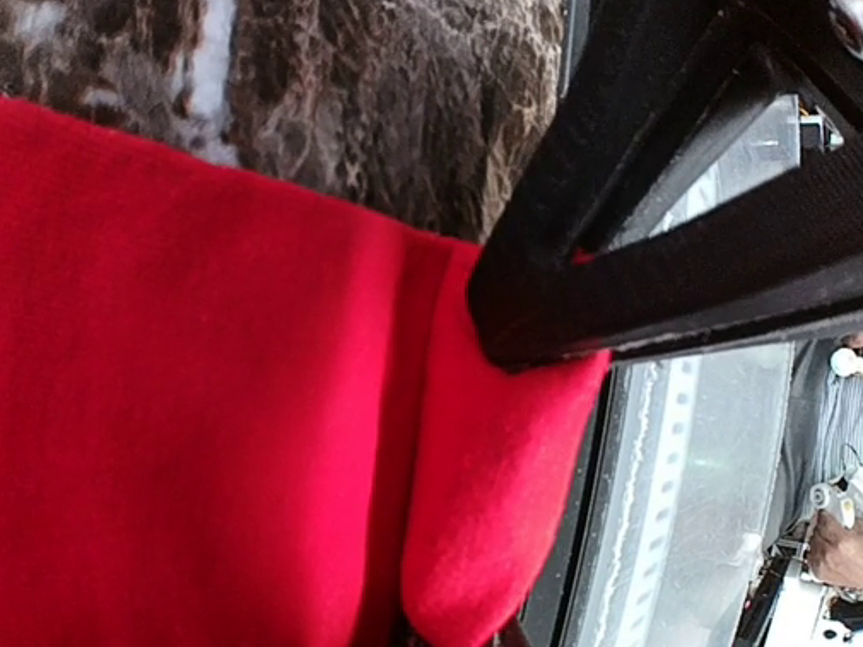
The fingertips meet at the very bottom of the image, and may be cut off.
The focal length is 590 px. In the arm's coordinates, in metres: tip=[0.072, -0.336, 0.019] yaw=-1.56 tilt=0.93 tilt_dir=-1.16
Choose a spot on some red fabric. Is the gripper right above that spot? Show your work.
Red fabric: pixel (216, 431)
Where the gripper would land: (430, 608)
Gap right in the picture ≈ -0.037 m
Gap up in the picture ≈ 0.042 m
Picture right, in the arm's axes = (cos(yaw), sin(yaw)) = (cos(-1.56), sin(-1.56)) = (0.011, -1.000)
Picture up, in the arm's axes = (-sin(yaw), cos(yaw)) = (1.000, 0.011)
Move = gap right × picture right + gap up × picture up = -0.037 × (0.011, -1.000) + 0.042 × (1.000, 0.011) = (0.042, 0.037) m
New position = tip + move = (0.072, -0.336) + (0.042, 0.037) = (0.114, -0.299) m
Distance to move = √(0.042² + 0.037²) = 0.056 m
Lined up (within 0.02 m)? 0.056 ≥ 0.02, so no
